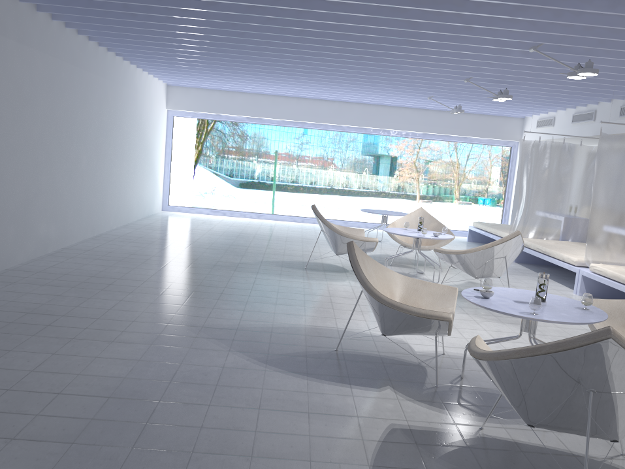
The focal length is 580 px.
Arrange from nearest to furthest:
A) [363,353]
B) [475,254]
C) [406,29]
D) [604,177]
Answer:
[363,353] < [406,29] < [475,254] < [604,177]

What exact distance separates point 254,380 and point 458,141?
9.33 metres

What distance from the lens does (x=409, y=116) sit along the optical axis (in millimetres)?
11364

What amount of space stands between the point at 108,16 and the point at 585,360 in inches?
207

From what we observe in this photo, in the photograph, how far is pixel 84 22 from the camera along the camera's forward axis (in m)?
5.95

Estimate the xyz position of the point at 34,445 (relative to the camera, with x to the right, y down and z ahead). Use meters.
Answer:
(-1.14, 0.87, 2.38)

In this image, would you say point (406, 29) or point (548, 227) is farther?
point (548, 227)

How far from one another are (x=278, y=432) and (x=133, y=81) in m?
7.54

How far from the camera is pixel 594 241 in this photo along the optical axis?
6.66 metres

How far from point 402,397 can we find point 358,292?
2587mm

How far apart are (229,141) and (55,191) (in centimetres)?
697

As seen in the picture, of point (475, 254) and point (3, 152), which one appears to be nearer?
point (3, 152)

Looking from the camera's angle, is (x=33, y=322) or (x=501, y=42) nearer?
(x=33, y=322)

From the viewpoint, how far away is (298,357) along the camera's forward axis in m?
3.73

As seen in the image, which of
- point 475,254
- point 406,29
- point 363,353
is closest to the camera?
point 363,353

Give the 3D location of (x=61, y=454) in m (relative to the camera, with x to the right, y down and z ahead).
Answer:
(-1.01, 0.89, 2.32)

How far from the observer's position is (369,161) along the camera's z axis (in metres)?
13.2

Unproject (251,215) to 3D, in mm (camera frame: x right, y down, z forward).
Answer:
(-1226, -376, 11680)

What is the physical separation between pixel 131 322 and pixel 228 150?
934 cm

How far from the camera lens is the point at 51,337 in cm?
368

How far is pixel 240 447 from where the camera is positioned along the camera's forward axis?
2513 millimetres

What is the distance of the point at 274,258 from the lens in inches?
286

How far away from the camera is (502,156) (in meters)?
13.3
